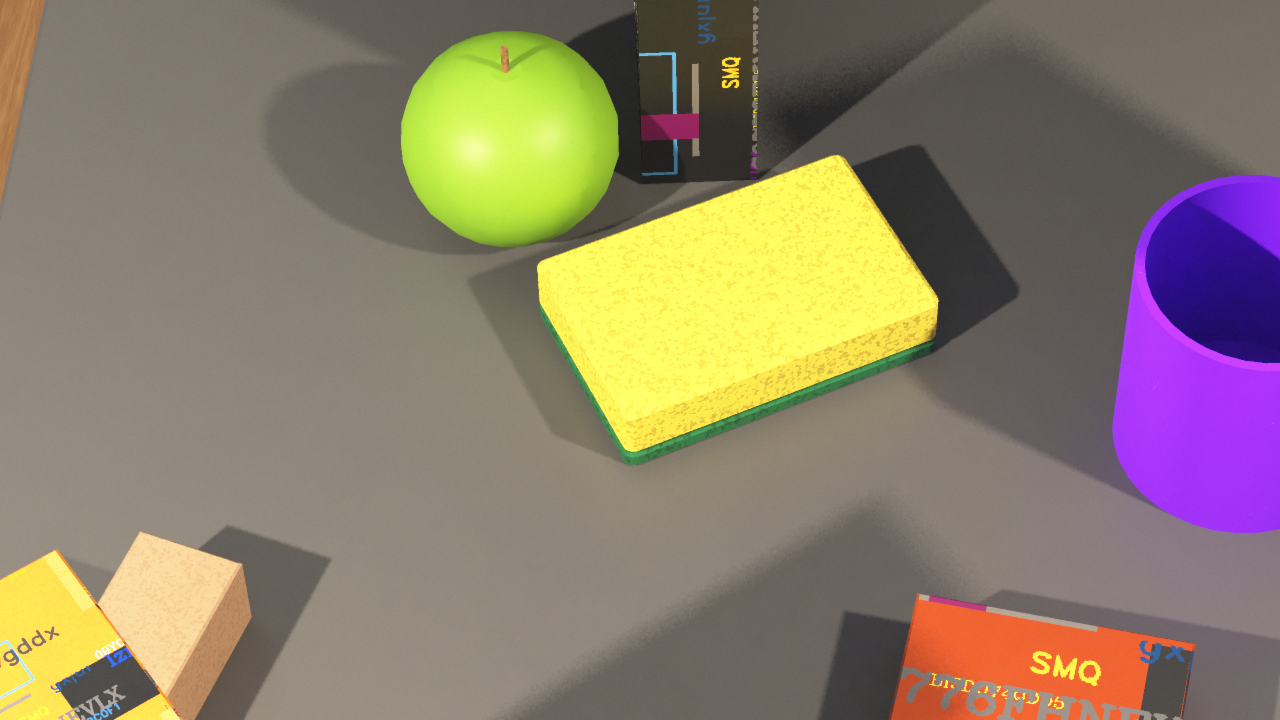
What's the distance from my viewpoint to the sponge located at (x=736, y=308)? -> around 117.0 centimetres
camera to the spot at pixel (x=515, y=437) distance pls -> around 117.3 centimetres
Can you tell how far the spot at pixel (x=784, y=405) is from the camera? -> around 117.5 centimetres
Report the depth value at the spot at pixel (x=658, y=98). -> around 120.4 centimetres
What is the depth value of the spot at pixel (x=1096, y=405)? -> around 117.6 centimetres
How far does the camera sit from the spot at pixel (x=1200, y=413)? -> around 110.5 centimetres
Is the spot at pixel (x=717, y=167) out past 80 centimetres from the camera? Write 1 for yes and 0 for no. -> 1
